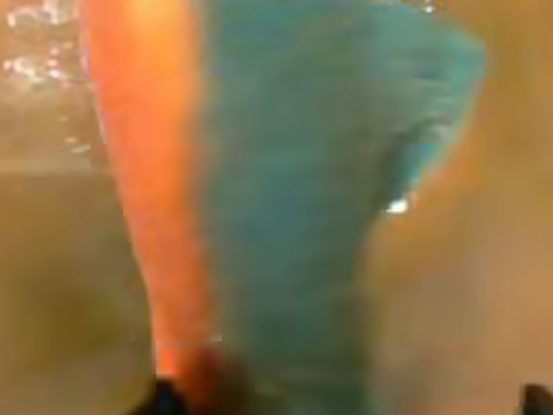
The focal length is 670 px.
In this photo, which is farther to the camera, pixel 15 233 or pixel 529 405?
pixel 15 233

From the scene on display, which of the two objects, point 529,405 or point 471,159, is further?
point 471,159

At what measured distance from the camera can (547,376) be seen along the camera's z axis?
5.73 inches

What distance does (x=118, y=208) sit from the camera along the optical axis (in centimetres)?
11.2

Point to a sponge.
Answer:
(311, 167)

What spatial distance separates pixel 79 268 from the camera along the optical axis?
4.46 inches

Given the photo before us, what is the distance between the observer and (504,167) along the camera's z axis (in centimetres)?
12.7

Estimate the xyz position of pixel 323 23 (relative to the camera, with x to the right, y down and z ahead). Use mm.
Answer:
(8, -29, 104)

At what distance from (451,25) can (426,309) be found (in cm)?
5.5

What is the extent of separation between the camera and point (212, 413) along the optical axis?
10.1 centimetres

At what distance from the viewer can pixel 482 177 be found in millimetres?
126

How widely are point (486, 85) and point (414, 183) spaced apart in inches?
0.91

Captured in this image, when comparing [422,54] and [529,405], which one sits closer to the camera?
[529,405]

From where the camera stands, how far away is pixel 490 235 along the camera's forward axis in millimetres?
131

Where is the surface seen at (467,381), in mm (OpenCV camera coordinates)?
(41, 37, 140)

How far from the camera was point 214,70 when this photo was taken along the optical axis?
99 mm

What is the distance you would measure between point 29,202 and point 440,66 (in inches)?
2.81

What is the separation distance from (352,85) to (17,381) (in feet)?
0.242
